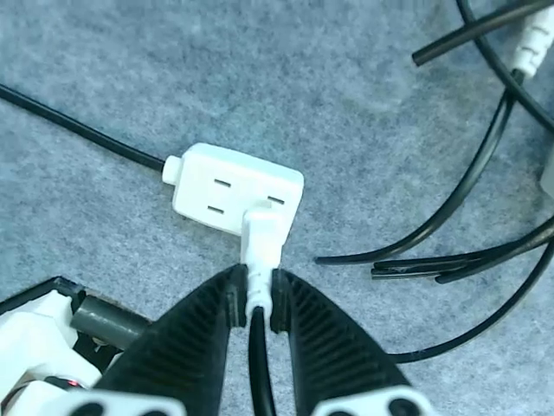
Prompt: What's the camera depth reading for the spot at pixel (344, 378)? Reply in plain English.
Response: It's about 0.084m away.

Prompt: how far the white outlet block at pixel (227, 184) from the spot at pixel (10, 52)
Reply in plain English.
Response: Close to 0.099m.

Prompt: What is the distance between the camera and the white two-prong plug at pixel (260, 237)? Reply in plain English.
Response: 0.135m or so.

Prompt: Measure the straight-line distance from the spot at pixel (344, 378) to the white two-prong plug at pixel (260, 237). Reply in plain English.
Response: It's about 0.061m.

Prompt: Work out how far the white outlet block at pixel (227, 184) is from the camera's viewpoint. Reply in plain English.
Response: That's 0.154m.

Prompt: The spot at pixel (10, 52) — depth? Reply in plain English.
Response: I'd say 0.153m.

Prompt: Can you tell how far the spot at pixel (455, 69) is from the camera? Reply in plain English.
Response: It's 0.150m away.

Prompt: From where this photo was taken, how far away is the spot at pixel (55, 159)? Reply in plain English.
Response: It's 0.171m away.

